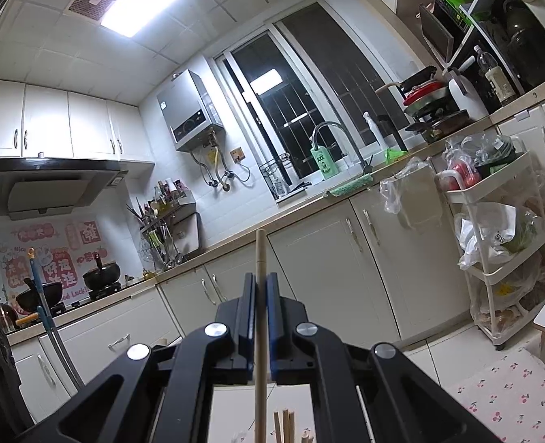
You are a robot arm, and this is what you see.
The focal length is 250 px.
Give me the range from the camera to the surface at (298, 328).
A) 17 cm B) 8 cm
B
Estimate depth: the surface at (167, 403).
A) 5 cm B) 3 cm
A
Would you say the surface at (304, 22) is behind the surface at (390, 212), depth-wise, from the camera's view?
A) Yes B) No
A
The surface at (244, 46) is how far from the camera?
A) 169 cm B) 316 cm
A
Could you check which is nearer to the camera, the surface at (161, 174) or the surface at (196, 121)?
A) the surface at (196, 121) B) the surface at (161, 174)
A
